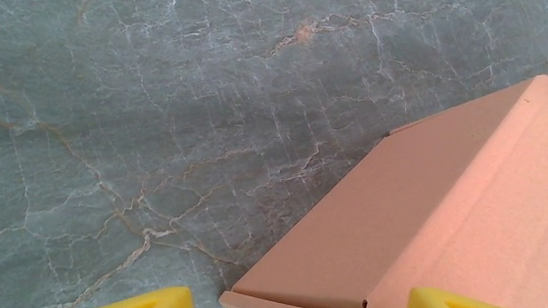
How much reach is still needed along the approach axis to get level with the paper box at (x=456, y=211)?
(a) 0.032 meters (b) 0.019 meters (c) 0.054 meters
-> (a) 0.032 meters
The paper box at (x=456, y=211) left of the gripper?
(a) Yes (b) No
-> (b) No
